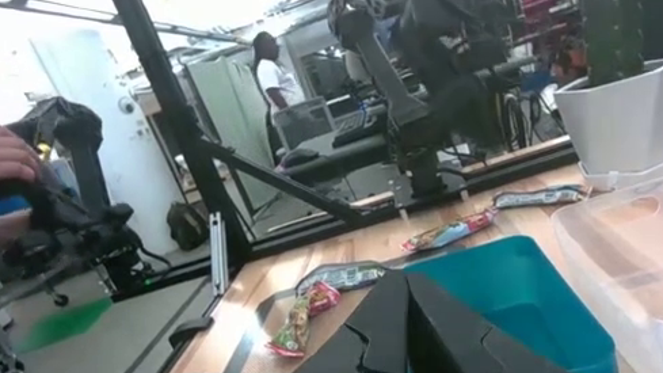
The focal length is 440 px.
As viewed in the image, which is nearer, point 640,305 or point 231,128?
point 640,305

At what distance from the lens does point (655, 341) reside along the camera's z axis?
0.302 metres

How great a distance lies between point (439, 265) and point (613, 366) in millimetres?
191

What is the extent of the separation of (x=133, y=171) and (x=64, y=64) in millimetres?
985

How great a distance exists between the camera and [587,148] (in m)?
0.559

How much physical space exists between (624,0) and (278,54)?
3917 mm

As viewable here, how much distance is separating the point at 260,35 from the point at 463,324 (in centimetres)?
430.5

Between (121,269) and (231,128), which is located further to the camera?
(231,128)

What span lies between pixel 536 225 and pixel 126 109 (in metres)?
3.985

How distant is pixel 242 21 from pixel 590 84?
409.3 centimetres

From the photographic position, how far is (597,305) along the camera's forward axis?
0.363 m

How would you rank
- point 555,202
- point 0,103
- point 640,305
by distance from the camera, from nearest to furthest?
point 640,305
point 555,202
point 0,103

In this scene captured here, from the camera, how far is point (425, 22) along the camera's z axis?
533mm

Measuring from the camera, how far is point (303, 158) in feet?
4.310

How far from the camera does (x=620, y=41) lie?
0.507 meters

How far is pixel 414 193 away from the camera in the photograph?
76.7 centimetres

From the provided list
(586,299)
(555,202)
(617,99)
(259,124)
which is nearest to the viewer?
(586,299)

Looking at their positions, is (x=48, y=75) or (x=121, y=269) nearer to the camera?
(x=121, y=269)

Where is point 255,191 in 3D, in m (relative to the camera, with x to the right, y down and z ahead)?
(-0.154, 0.012, 0.915)

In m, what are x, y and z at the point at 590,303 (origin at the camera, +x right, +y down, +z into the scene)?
(0.231, 0.104, 0.369)

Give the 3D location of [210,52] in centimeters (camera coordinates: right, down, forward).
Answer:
(-110.8, -123.8, 423.2)

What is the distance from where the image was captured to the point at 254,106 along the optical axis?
13.766 ft

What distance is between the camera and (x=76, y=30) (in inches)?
149.64
